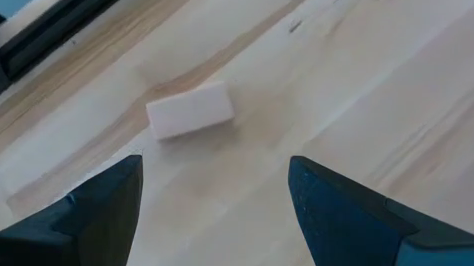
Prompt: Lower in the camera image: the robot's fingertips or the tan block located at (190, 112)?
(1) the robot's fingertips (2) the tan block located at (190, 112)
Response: (1) the robot's fingertips

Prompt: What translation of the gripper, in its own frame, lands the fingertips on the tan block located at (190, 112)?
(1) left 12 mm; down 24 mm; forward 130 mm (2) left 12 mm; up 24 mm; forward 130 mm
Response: (1) left 12 mm; down 24 mm; forward 130 mm

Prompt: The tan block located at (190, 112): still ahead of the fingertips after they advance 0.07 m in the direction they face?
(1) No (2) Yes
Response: (2) Yes

